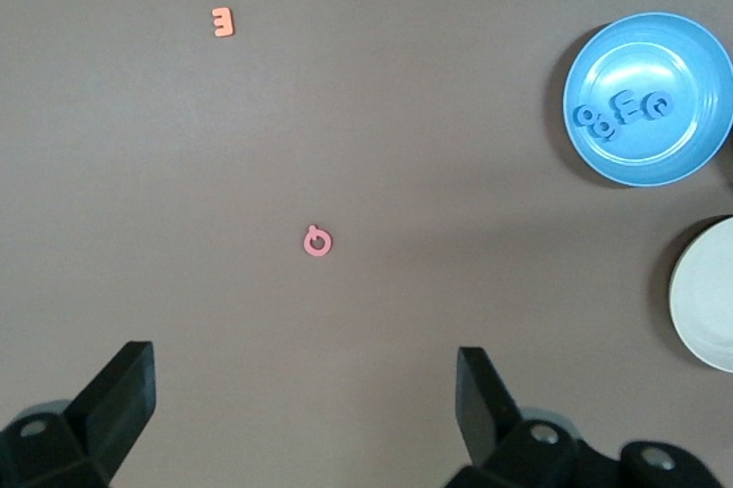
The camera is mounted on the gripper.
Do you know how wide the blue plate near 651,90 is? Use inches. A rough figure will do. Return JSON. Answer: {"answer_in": 8}
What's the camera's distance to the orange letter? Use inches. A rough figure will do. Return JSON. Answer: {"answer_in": 24}
